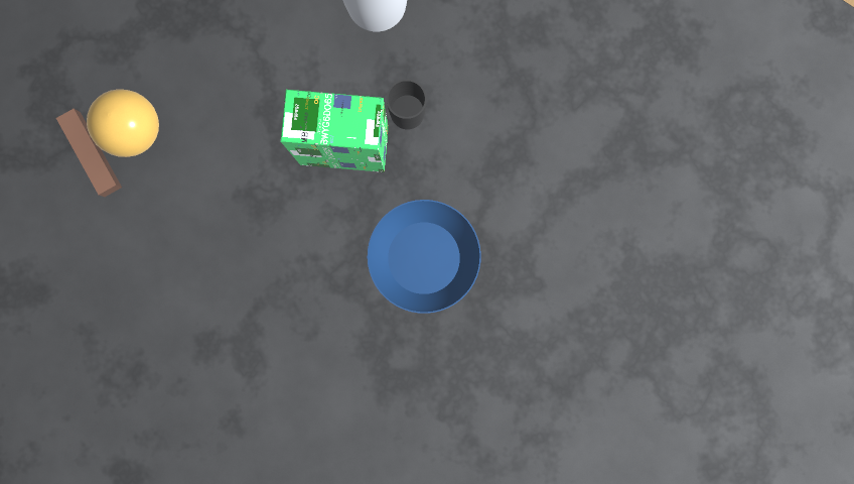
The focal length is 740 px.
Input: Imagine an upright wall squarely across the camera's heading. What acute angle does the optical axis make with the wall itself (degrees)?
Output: 5°
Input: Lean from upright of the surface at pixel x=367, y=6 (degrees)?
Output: 1°
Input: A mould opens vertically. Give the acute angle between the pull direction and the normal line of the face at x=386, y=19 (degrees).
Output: 87°
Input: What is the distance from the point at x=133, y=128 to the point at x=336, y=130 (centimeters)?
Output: 18 centimetres
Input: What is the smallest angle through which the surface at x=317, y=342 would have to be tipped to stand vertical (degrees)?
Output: 90°
